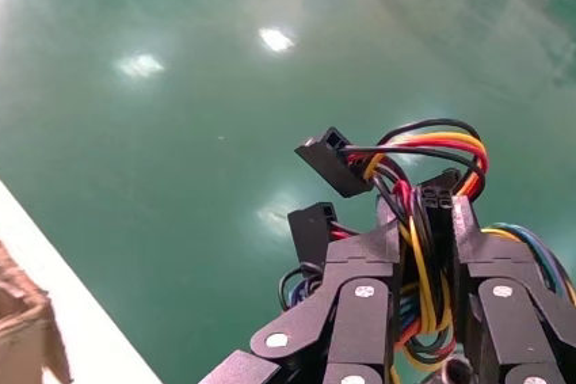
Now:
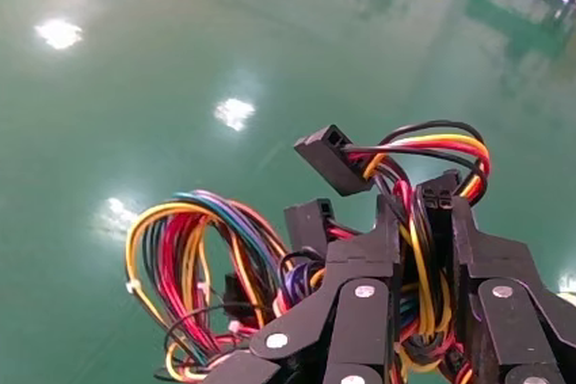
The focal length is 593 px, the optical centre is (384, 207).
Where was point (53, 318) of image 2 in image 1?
[228, 284]
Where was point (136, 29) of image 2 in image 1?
[353, 52]
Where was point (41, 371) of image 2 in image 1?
[208, 325]
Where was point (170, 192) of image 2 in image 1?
hidden
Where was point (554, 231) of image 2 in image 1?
out of view
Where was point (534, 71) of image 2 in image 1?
out of view
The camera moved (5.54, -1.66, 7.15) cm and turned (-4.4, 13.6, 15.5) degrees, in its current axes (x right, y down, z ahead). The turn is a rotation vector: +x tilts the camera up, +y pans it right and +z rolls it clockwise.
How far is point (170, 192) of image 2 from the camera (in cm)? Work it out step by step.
Match in image 1: hidden, so can't triangulate
Depth by eye ≈ 167.8 cm
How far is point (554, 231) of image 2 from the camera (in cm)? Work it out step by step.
Match in image 1: out of view, so can't triangulate
Depth by eye ≈ 234.1 cm
